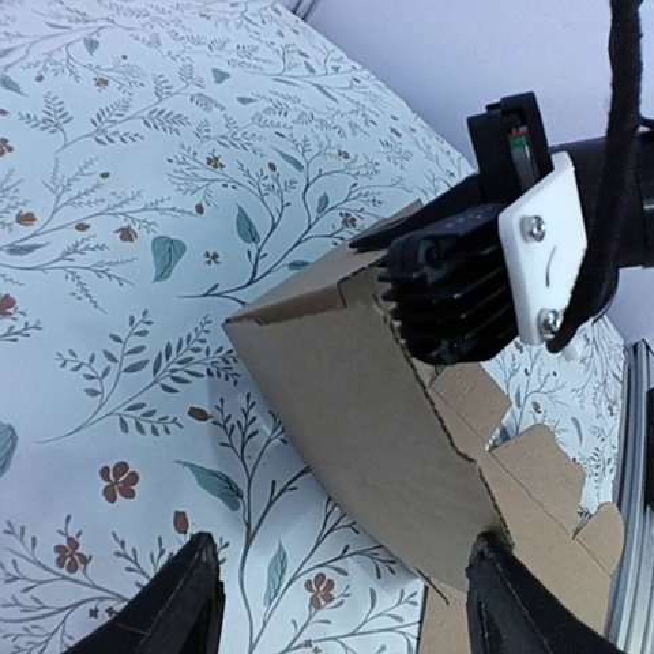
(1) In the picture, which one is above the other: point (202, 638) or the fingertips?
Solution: In the picture, the fingertips are above point (202, 638).
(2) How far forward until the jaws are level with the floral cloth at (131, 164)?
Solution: That'd be 20.8 cm.
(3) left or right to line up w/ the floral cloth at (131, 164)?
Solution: I'm going with left.
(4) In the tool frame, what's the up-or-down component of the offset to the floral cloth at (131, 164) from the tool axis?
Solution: Estimate: 6.7 cm up.
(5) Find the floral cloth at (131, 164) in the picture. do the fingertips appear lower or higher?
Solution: In the picture, the fingertips appear lower than the floral cloth at (131, 164).
